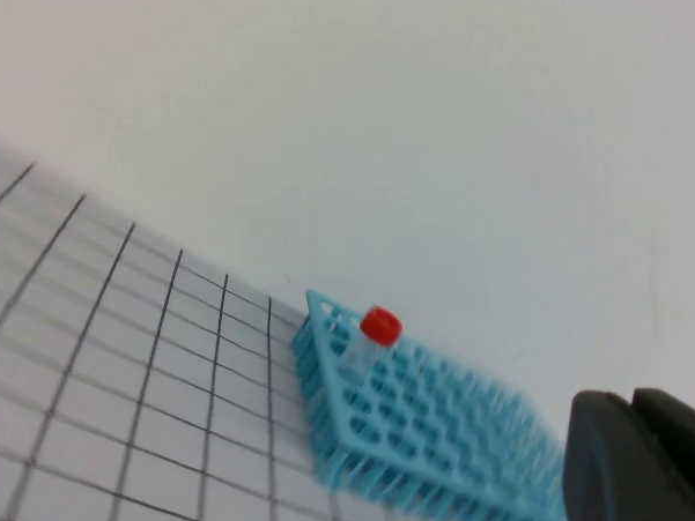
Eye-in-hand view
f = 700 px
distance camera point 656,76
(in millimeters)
About 652 millimeters.
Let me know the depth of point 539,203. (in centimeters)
About 69.1 centimeters.
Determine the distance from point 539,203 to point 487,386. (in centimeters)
About 19.2 centimeters.
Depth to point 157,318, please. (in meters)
About 0.541 meters.
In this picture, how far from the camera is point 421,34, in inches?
About 23.9 inches.
